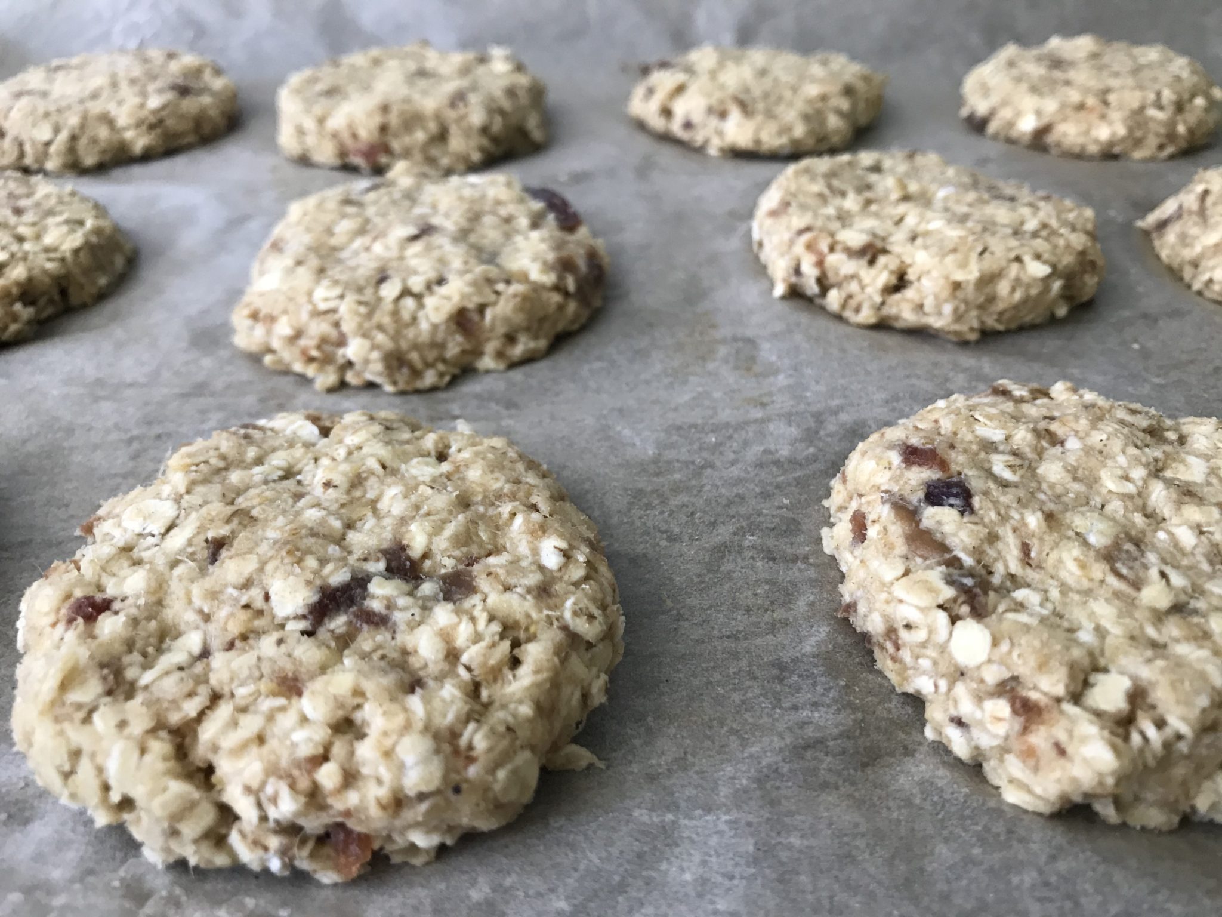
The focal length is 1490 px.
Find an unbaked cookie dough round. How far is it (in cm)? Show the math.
Location: (315, 647)
Edge pixels: (12, 710), (614, 583)
Size in the image = √((614 - 12)² + (710 - 583)²) = 615 px
Real size ≈ 6.5 cm
Distance from the camera = focal length · real size / size in the image = 1490 · 6.5 / 615 = 15.7 cm
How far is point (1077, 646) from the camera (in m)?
0.153
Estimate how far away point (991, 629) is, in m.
0.156
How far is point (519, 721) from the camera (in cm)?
15.2
